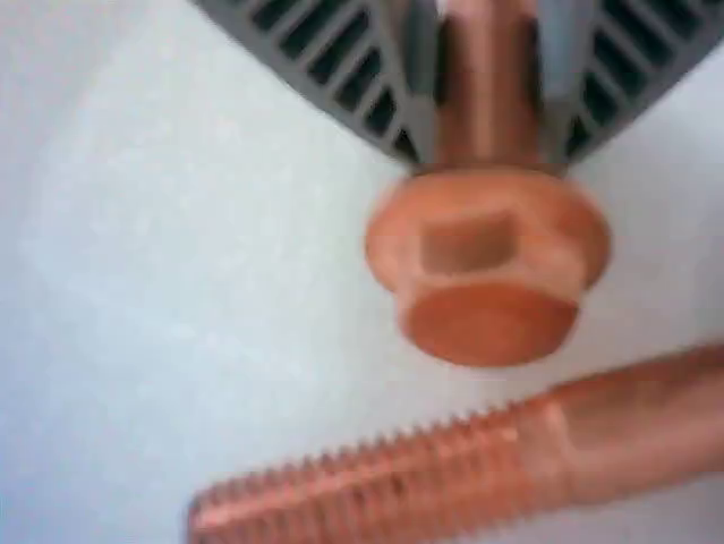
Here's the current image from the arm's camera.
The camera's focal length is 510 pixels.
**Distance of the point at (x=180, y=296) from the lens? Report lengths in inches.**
~5 in.

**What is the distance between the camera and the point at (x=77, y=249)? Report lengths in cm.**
~11 cm.

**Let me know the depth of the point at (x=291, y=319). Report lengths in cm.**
~12 cm.

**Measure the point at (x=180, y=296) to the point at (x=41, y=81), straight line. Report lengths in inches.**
~2 in.

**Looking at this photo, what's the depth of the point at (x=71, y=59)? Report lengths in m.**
~0.09 m.

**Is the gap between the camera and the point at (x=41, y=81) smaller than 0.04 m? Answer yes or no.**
No.

